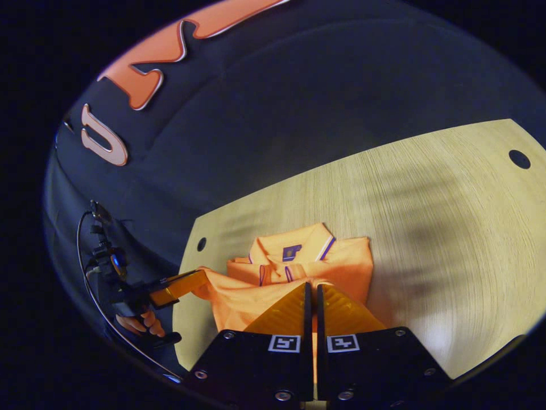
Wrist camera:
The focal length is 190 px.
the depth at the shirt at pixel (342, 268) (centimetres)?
20.9
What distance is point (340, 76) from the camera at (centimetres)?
18.9
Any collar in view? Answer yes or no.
Yes.
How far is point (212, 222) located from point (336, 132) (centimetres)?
45.6
